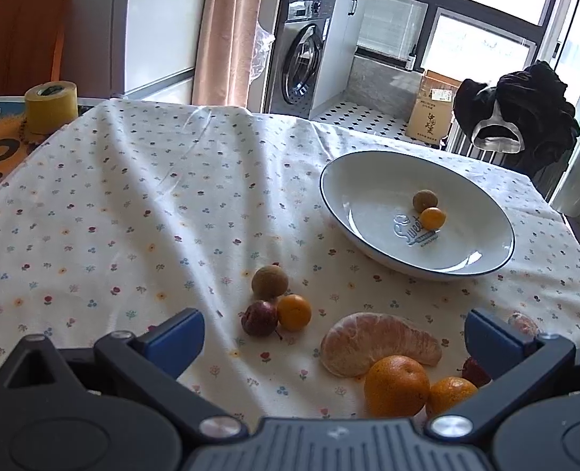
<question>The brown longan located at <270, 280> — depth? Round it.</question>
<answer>About 29 cm.</answer>
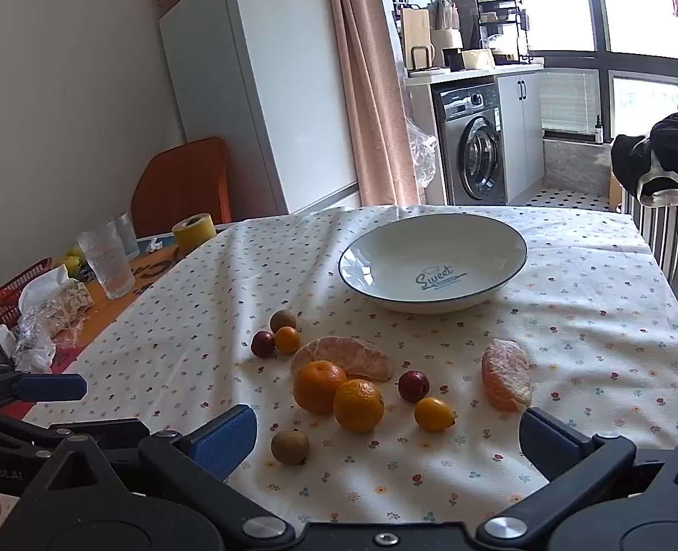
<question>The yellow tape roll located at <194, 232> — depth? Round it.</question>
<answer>About 74 cm.</answer>
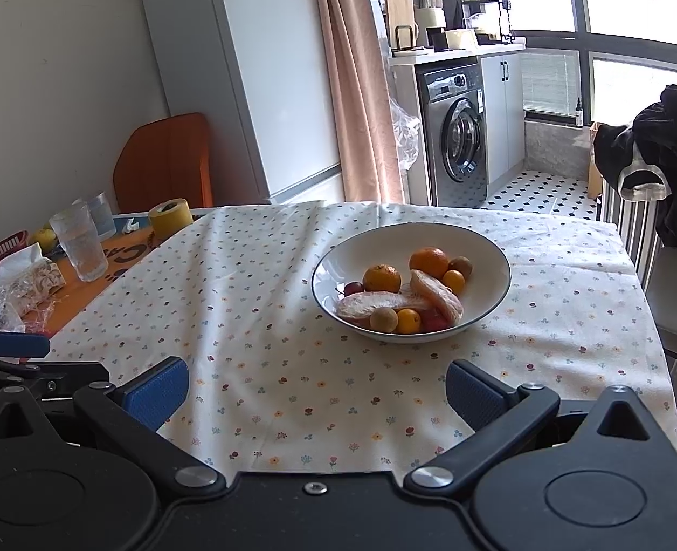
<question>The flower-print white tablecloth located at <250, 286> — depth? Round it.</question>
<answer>About 51 cm.</answer>
